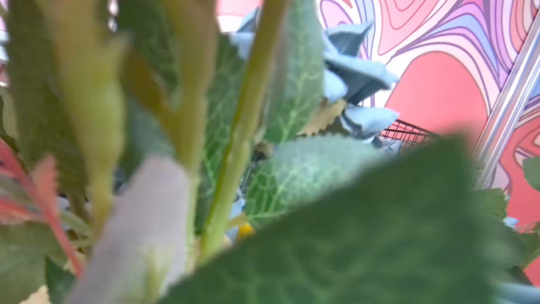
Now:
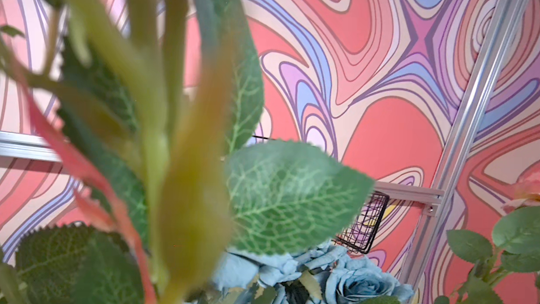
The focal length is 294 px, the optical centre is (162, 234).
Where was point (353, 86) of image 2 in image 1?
[398, 35]
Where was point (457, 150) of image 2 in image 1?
[505, 118]
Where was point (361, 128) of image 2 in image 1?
[402, 84]
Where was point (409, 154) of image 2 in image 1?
[451, 120]
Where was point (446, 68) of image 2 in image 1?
[501, 24]
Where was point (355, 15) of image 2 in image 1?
out of view
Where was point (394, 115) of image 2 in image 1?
[439, 73]
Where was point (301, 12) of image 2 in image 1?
out of view
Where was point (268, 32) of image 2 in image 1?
out of view
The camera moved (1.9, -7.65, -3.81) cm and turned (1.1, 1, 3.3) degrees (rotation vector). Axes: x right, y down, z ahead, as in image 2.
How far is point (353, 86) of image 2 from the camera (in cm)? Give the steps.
Same point in image 1: (398, 35)
Lens distortion: small, but non-square pixels can throw off triangulation
Depth ≈ 58.2 cm
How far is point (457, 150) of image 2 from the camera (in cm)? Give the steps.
Same point in image 1: (505, 118)
Lens distortion: small, but non-square pixels can throw off triangulation
Depth ≈ 67.2 cm
